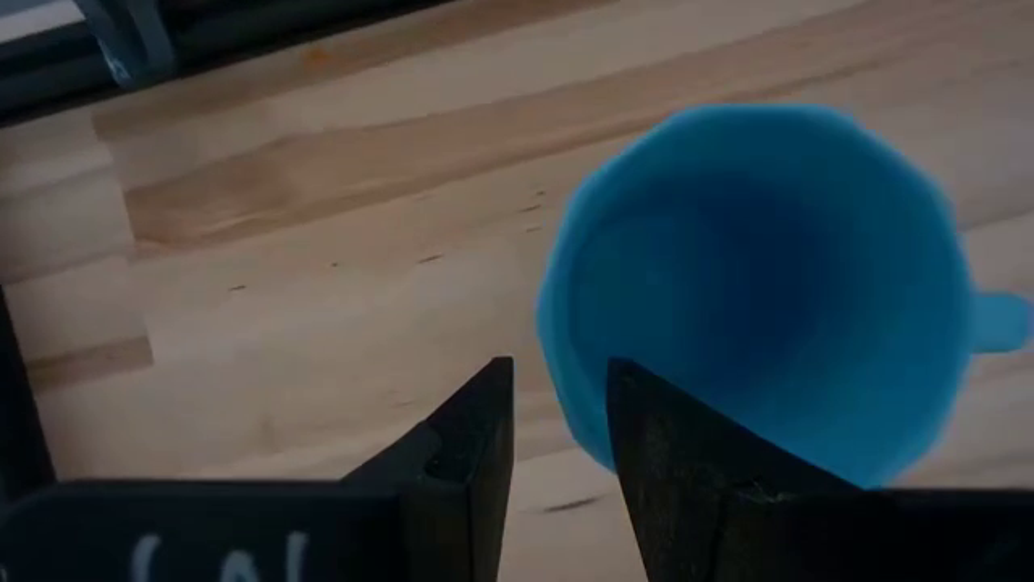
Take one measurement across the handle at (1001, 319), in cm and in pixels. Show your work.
True size ≈ 1.4 cm
Endpoints: (1001, 291), (1001, 351)
Size in pixels = 351 - 291 = 60 px
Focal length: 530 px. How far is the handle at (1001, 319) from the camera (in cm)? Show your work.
Distance = focal length × true size / size in pixels = 530 × 1.4 / 60 = 12.4 cm
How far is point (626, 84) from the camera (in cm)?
20.1
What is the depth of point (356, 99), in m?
0.20
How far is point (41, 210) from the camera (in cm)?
21.0
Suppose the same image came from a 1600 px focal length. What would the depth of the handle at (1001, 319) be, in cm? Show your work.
Distance = focal length × true size / size in pixels = 1600 × 1.4 / 60 = 37.3 cm
